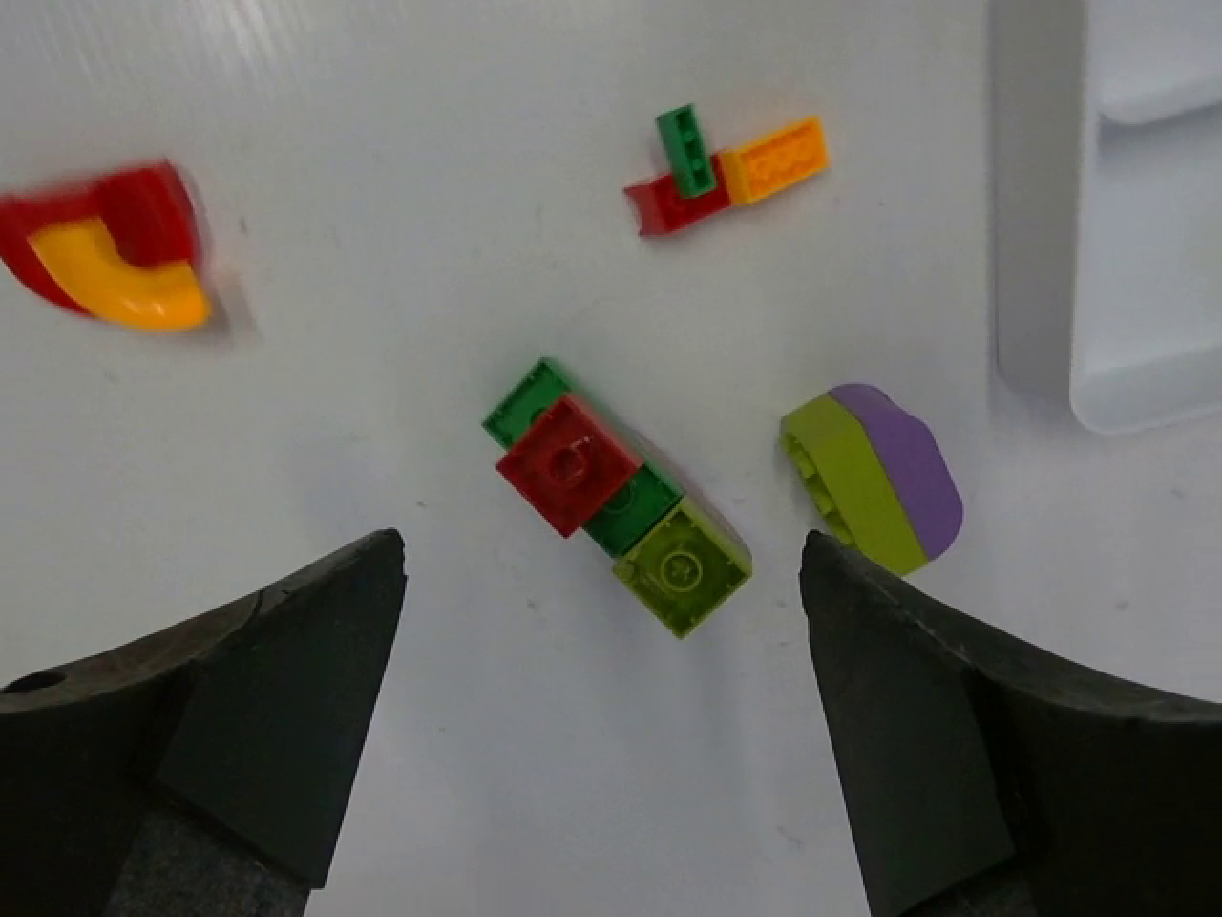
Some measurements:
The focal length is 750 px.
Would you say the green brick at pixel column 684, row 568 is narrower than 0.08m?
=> yes
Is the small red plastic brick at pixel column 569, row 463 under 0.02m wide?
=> no
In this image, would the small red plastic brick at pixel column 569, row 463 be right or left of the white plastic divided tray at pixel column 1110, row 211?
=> left
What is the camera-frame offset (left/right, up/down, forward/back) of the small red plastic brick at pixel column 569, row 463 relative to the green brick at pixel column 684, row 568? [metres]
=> 0.035 to the left, 0.033 up and 0.009 back
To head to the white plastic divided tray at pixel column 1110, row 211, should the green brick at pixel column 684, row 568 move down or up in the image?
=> up
